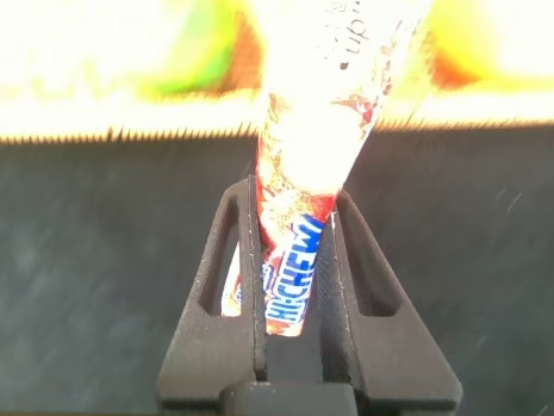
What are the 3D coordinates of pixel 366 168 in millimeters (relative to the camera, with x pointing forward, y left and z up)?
(253, -57, 25)

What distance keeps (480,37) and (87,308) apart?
0.271 meters

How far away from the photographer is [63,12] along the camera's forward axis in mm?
186

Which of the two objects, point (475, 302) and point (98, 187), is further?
point (475, 302)

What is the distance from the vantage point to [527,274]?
295mm

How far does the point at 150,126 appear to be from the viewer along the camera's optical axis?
0.161 metres

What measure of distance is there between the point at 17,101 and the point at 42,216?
0.230ft

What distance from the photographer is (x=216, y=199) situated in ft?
0.800

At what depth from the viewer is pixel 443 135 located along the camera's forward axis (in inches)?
9.99

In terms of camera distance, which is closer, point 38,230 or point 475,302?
point 38,230

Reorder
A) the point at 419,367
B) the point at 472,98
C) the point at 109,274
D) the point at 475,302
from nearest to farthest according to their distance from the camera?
1. the point at 419,367
2. the point at 472,98
3. the point at 109,274
4. the point at 475,302

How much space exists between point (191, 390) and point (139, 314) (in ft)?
0.673

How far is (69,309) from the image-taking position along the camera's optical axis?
25.1 centimetres

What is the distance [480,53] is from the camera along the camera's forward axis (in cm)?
17.9

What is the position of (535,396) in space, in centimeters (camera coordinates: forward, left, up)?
(33.2, -21.6, -15.7)

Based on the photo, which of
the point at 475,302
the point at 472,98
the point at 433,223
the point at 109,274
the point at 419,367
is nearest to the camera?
the point at 419,367

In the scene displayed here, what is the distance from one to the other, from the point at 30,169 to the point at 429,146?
0.813ft

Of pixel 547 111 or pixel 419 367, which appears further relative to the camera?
pixel 547 111

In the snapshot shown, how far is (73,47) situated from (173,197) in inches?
3.84

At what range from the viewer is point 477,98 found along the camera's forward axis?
0.181 metres

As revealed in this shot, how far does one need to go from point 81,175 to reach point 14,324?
11.6 cm

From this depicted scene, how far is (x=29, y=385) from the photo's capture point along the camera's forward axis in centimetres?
26.2

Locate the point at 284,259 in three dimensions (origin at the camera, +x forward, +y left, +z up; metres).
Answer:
(0.124, -0.002, -0.016)
